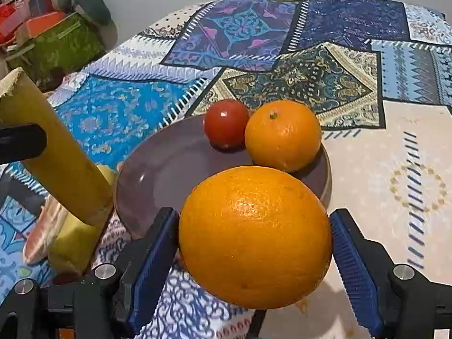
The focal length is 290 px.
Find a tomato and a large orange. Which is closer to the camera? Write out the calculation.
Tomato: at (225, 122), depth ≈ 28.1 cm
Large orange: at (253, 230), depth ≈ 9.3 cm
Depths: 9.3 < 28.1
Closer: large orange
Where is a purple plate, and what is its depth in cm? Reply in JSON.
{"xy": [164, 169], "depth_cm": 28.1}
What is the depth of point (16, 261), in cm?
20.9
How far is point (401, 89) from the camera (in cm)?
35.0
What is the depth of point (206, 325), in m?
0.165
